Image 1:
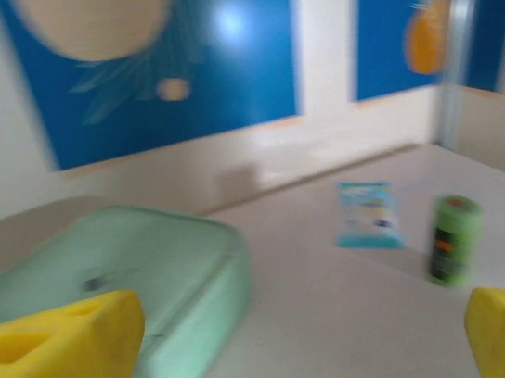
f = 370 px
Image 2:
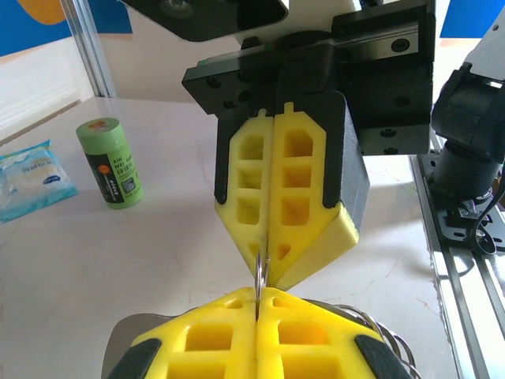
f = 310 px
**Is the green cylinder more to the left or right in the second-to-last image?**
right

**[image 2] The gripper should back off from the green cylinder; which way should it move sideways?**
right

